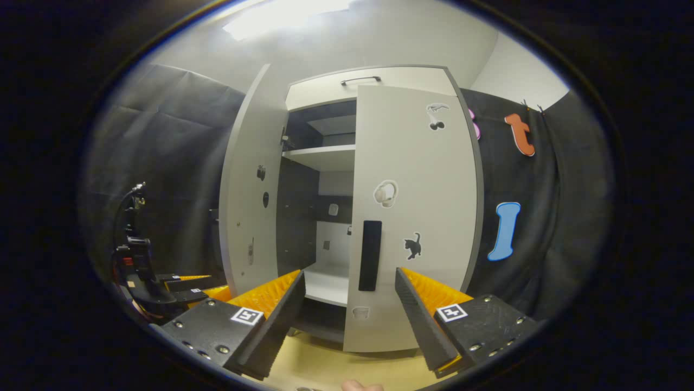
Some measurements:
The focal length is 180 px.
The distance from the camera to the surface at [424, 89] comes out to 329 mm.
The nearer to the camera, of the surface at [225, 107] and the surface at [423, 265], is the surface at [423, 265].
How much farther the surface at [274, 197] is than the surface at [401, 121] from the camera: 156 mm.
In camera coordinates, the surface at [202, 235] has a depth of 568 mm.
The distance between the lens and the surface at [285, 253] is 512 mm.
